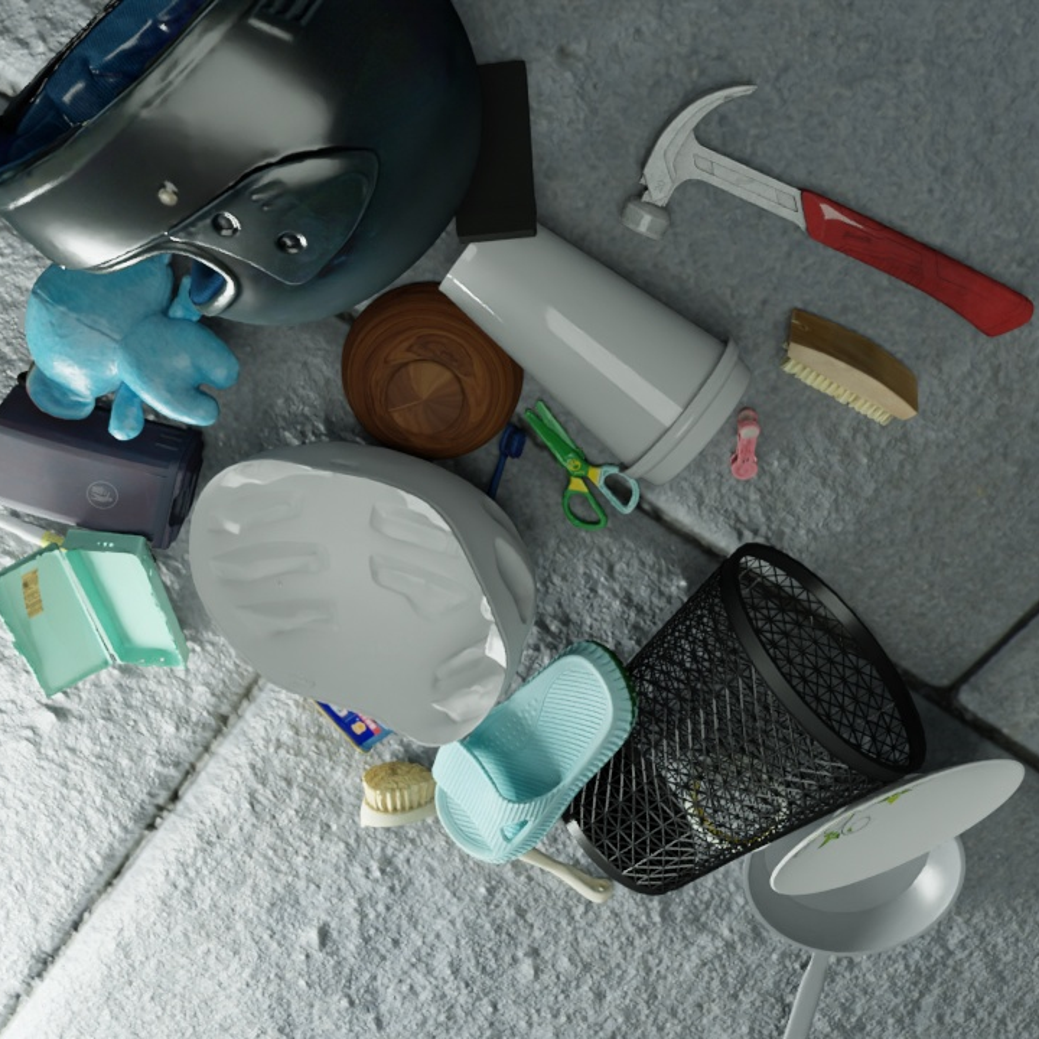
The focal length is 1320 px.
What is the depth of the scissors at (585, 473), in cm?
108.9
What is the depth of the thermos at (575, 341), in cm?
99.3
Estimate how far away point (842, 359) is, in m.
1.00
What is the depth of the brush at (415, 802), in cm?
124.5
